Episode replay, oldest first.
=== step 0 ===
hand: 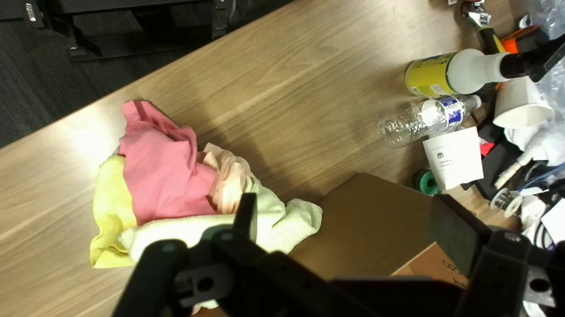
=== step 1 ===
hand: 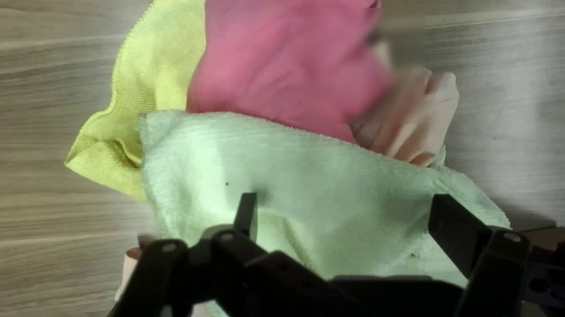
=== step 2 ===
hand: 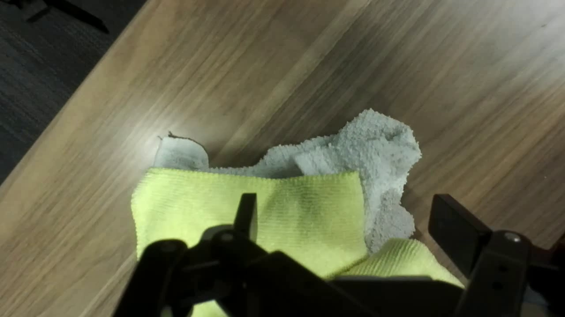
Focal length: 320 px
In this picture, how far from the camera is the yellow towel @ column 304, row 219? The yellow towel @ column 304, row 219 is at a depth of 0.171 m.
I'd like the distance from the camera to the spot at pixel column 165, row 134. From the viewpoint of this photo, the spot at pixel column 165, row 134 is 0.243 m away.
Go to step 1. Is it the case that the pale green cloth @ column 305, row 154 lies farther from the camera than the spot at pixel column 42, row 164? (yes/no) no
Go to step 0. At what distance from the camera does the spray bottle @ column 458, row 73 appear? Relative to the camera, the spray bottle @ column 458, row 73 sits at a depth of 0.509 m.
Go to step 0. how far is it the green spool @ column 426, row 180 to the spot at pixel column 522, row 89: The distance from the green spool @ column 426, row 180 to the spot at pixel column 522, row 89 is 0.264 m.
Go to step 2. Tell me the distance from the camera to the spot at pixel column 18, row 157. Judging by eye, the spot at pixel column 18, row 157 is 0.999 m from the camera.
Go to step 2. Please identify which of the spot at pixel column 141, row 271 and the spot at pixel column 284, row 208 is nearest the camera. Of the spot at pixel column 141, row 271 and the spot at pixel column 284, row 208, the lower depth value goes to the spot at pixel column 141, row 271.
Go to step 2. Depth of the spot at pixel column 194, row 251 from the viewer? The spot at pixel column 194, row 251 appears at a camera distance of 0.115 m.
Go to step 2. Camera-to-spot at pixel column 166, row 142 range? From where the picture was taken, the spot at pixel column 166, row 142 is about 0.241 m away.
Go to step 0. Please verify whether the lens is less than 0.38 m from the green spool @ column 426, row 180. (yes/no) no
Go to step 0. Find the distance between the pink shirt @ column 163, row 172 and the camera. The pink shirt @ column 163, row 172 is at a depth of 0.403 m.
